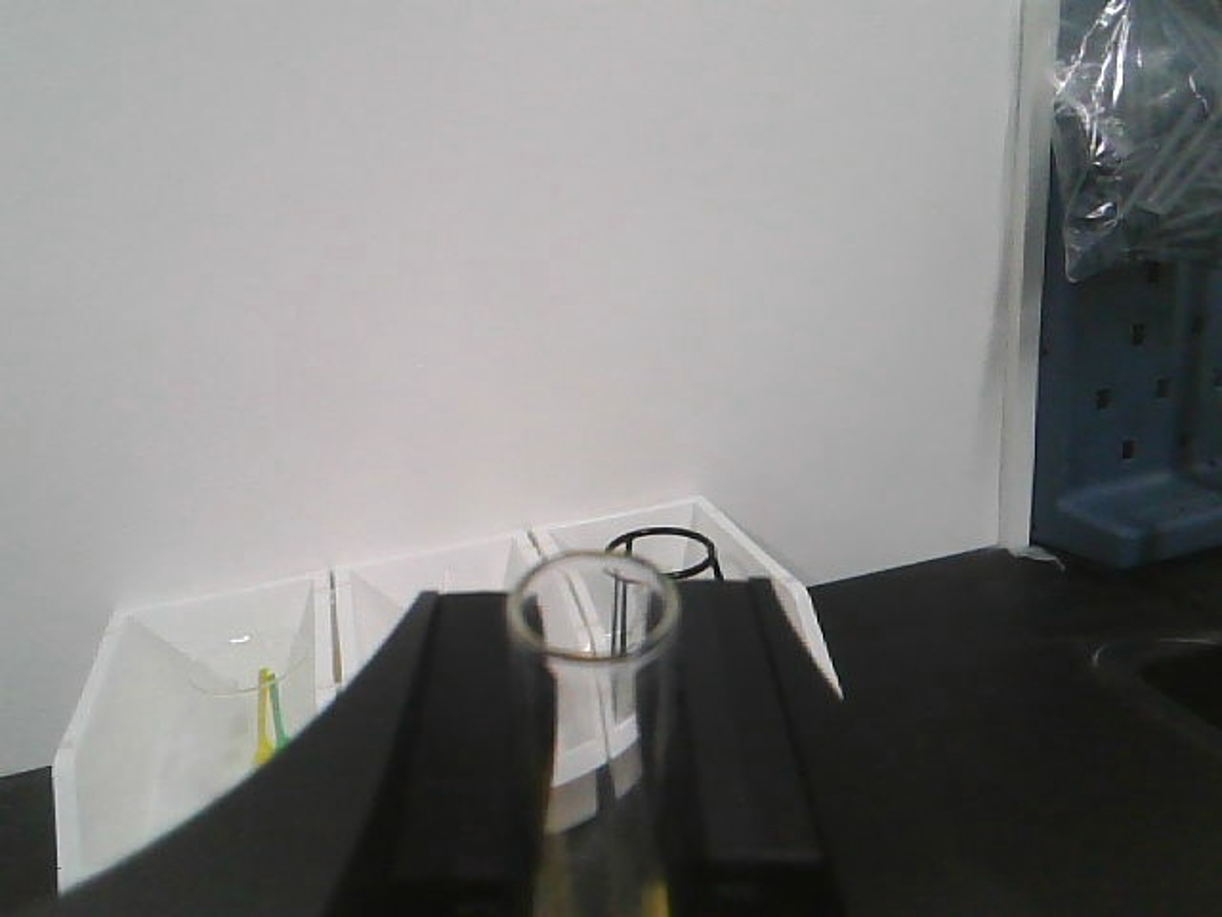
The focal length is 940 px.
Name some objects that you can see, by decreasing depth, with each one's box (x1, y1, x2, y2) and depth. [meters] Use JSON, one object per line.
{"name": "blue perforated metal rack", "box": [1031, 193, 1222, 567], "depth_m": 0.915}
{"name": "clear plastic bag", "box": [1054, 0, 1222, 281], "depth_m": 0.755}
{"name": "white plastic bin", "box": [336, 531, 607, 829], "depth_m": 0.740}
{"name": "white plastic bin", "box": [531, 495, 842, 695], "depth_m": 0.720}
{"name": "white plastic bin", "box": [53, 575, 334, 888], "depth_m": 0.675}

